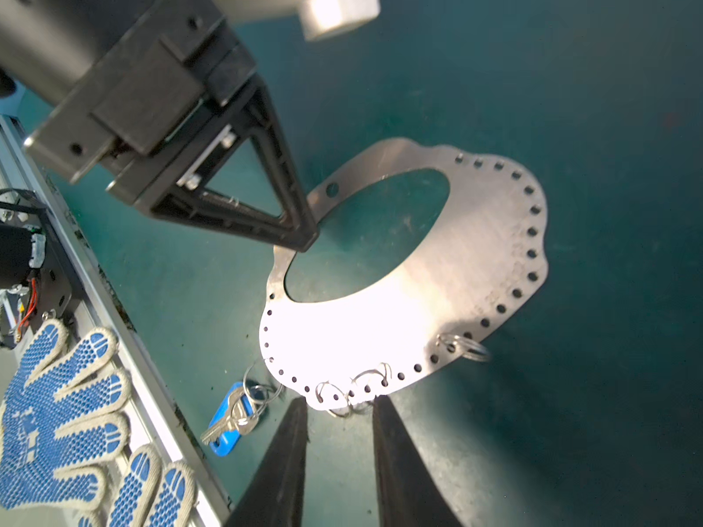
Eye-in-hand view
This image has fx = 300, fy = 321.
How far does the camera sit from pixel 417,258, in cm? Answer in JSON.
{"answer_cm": 16.0}
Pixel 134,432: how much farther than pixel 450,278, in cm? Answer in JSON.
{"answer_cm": 7.3}
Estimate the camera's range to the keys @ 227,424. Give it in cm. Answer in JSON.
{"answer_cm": 18.8}
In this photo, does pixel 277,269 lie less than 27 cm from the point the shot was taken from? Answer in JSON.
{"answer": true}
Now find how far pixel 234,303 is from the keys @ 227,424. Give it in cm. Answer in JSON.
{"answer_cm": 7.0}
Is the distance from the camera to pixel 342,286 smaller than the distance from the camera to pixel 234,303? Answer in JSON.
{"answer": true}
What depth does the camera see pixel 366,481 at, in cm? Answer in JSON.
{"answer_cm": 15.8}
